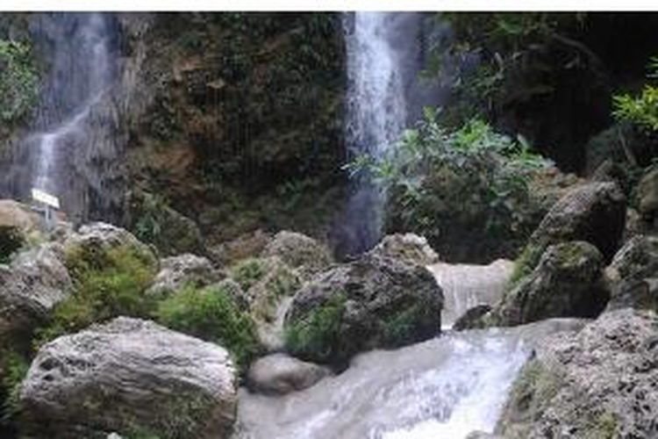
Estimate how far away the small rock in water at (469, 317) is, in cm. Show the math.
Opposite edges: (452, 328), (491, 307)
Real size ~ 29.5 cm
Size in pixels = sqrt((491 - 452)**2 + (328 - 307)**2) = 44 px
Focal length ~ 1050 px
Distance = focal length * real size / size in pixels = 1050 * 29.5 / 44 = 704.0 cm
